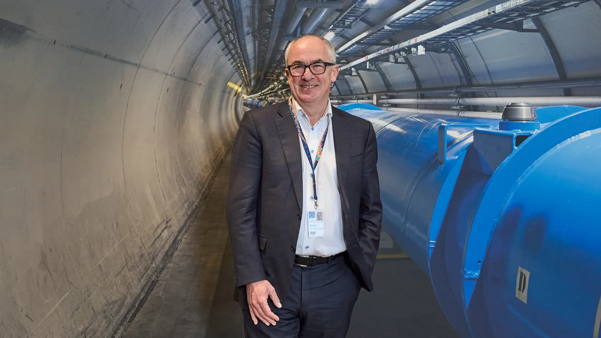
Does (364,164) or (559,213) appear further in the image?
(364,164)

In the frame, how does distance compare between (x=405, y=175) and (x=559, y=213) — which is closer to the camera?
(x=559, y=213)

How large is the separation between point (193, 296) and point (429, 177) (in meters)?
2.37

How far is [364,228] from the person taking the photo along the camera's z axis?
2053 mm

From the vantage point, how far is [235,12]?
21.9 feet

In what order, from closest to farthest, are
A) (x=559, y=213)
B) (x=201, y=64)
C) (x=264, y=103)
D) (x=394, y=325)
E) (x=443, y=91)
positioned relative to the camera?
(x=559, y=213), (x=394, y=325), (x=201, y=64), (x=443, y=91), (x=264, y=103)

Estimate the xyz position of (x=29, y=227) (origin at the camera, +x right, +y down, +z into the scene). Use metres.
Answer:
(-1.44, 0.31, 2.52)

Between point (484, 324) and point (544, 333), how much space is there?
1.46ft

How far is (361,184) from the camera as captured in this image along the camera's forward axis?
6.68ft

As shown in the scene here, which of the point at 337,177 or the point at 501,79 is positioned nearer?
the point at 337,177

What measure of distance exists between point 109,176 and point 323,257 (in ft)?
8.18

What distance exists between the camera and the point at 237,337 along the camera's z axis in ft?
11.2

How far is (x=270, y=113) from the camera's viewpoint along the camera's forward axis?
75.2 inches

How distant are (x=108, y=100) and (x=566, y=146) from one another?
10.2ft

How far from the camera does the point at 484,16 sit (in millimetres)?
5594

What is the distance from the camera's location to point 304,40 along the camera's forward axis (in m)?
1.84

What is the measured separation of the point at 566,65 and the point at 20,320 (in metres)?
7.17

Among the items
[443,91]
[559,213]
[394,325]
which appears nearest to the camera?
[559,213]

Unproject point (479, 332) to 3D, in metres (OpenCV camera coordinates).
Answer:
(0.79, 0.72, 2.08)

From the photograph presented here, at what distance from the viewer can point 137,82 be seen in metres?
4.32

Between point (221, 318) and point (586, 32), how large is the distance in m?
5.70

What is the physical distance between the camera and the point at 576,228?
1556mm

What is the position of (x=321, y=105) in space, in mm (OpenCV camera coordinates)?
(85, -259, 1932)
